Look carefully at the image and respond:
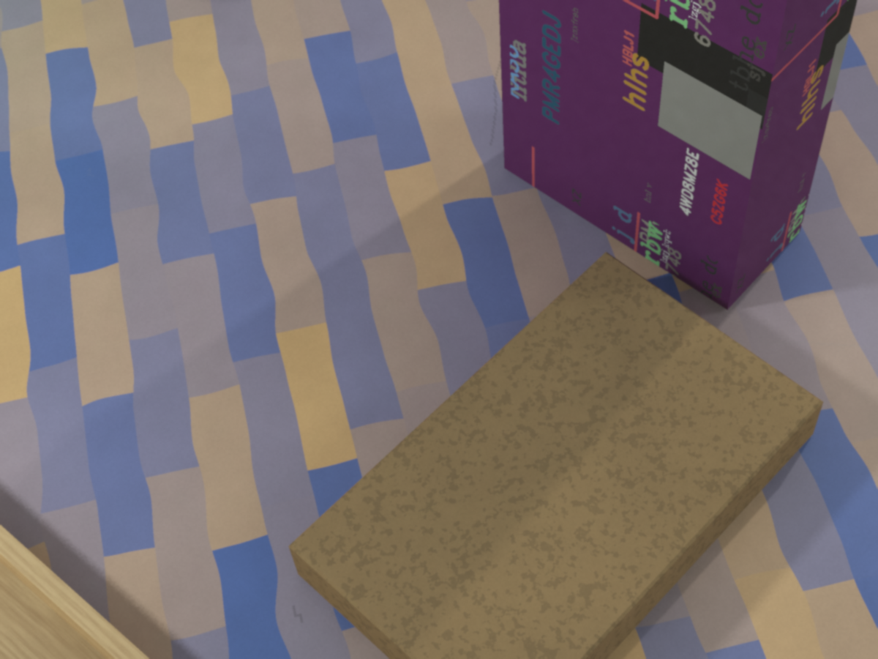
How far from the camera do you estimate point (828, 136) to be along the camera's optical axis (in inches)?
19.38

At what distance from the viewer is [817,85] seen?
1.307 feet

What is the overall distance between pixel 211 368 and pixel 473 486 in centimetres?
10.3

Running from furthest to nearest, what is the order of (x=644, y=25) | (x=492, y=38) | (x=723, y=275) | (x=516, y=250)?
(x=492, y=38) → (x=516, y=250) → (x=723, y=275) → (x=644, y=25)

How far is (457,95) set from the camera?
0.513m

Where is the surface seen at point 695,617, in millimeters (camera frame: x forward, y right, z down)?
(398, 72, 81)

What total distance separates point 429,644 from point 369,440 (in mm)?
80

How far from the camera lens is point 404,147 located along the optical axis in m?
0.501

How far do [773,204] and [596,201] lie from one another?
6.1 centimetres

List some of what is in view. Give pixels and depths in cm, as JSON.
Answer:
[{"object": "box", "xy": [560, 482], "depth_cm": 40.1}]

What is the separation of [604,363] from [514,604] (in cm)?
8.1

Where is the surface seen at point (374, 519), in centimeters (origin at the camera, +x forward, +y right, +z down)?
(39.8, -1.8, 5.3)

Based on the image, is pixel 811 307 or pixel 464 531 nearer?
pixel 464 531

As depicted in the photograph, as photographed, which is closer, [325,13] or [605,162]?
[605,162]

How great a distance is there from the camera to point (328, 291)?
1.536 ft

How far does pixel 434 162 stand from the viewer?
49.6cm

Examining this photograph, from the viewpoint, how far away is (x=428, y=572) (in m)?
0.388

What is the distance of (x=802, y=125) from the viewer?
408 millimetres
